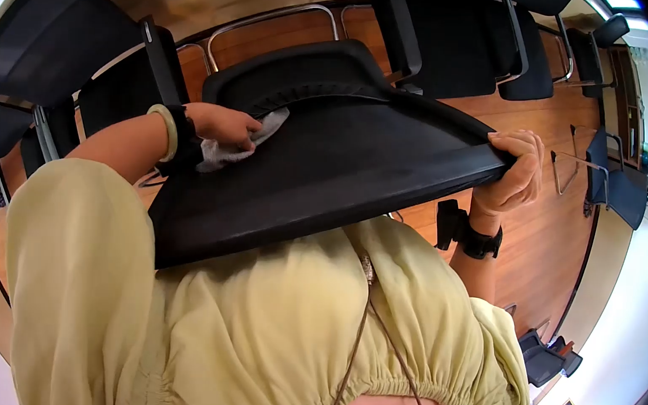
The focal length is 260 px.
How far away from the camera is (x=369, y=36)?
1076 mm

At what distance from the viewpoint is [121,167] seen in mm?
204

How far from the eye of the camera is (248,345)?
12.6 cm

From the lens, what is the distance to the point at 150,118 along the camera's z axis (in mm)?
215

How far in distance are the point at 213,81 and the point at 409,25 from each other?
541mm

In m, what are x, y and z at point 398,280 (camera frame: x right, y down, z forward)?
(0.060, 0.062, 0.195)

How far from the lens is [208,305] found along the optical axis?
0.14m

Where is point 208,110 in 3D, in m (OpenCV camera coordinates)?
(-0.147, -0.121, 0.296)

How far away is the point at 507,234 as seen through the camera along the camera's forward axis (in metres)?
1.72

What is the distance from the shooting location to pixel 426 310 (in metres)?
0.17

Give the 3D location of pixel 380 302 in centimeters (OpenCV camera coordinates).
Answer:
(4.5, 7.7, 18.8)

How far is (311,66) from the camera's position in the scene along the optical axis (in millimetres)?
564

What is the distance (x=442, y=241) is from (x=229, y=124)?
13.09 inches

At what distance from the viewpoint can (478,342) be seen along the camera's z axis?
6.41 inches
